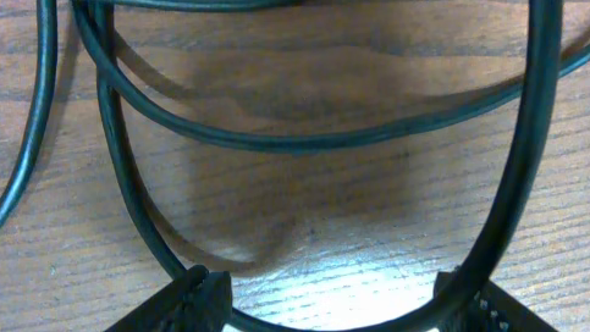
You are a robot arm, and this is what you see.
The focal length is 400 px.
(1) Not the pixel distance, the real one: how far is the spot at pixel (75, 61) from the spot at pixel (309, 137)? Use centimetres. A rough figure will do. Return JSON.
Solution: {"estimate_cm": 7}
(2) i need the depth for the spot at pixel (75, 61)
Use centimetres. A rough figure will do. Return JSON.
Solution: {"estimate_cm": 13}
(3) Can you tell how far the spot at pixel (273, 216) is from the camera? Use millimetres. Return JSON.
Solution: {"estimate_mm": 127}
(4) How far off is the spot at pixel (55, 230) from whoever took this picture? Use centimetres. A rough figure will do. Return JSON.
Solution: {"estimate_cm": 13}
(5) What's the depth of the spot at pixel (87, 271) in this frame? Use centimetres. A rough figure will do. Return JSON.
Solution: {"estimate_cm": 13}
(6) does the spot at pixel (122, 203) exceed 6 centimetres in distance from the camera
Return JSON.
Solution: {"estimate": true}
